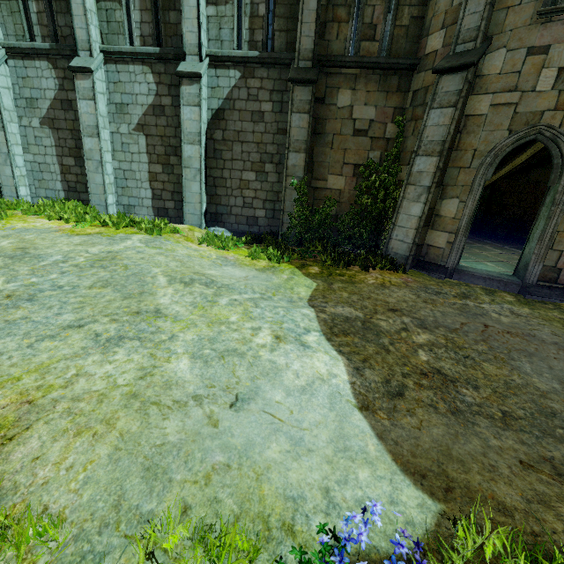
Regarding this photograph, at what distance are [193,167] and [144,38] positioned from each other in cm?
439

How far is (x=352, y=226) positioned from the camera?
999cm

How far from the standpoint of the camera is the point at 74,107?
10.2 m

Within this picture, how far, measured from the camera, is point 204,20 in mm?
8883

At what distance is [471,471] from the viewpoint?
2553 millimetres

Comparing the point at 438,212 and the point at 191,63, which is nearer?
the point at 438,212

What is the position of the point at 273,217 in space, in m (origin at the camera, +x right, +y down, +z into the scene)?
(-0.31, -2.40, 10.46)

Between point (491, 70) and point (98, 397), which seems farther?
point (491, 70)

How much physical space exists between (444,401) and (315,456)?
6.24 feet

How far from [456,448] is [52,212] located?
11659 millimetres

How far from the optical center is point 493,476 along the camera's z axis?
8.32 feet

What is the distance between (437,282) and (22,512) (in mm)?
8799

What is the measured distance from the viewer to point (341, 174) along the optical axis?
9.80 metres

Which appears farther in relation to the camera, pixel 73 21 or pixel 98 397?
pixel 73 21

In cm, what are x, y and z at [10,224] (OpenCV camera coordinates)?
(-804, -171, 834)

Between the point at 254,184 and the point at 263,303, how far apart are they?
21.6 ft

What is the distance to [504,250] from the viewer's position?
1220cm

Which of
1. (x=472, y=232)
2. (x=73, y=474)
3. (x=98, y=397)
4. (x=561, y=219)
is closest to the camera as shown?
(x=73, y=474)

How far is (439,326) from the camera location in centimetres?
535

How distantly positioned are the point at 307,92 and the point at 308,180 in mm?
2606

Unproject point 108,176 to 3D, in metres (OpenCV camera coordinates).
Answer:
(-6.48, -3.94, 10.55)

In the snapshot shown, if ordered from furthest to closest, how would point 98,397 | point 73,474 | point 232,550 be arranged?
point 98,397, point 73,474, point 232,550

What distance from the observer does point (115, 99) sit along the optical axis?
999 cm
